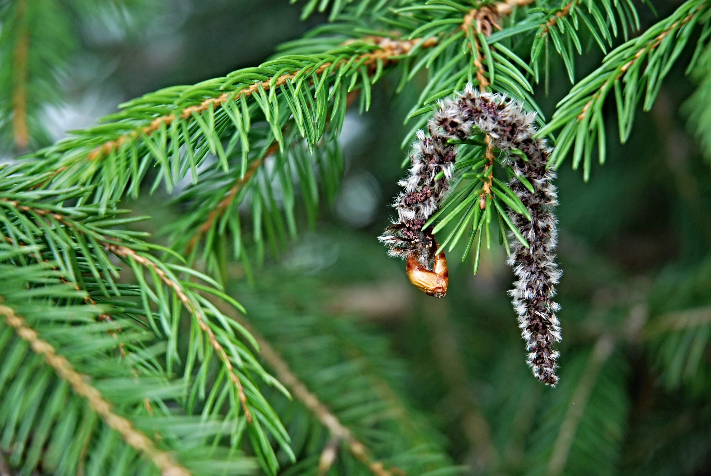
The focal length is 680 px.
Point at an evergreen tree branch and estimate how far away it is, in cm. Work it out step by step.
Location: (193, 312)
Endpoints: (104, 242), (251, 423)
Span in pixels = √((251 - 104)² + (423 - 242)²) = 233 px
True span ≈ 5.4 cm
Depth = focal length · true span / span in pixels = 680 · 5.4 / 233 = 15.8 cm
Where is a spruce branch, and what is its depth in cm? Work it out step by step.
Location: (213, 112)
Endpoints: (43, 169), (432, 41)
Span in pixels = √((432 - 43)² + (169 - 41)²) = 410 px
True span ≈ 9.7 cm
Depth = focal length · true span / span in pixels = 680 · 9.7 / 410 = 16.1 cm
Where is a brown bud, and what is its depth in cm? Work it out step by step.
Location: (429, 276)
Endpoints: (405, 261), (446, 286)
Span in pixels = √((446 - 405)² + (286 - 261)²) = 48 px
True span ≈ 1.1 cm
Depth = focal length · true span / span in pixels = 680 · 1.1 / 48 = 15.6 cm
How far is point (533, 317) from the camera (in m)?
0.146
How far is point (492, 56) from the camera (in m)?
0.166
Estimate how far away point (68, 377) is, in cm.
13.3
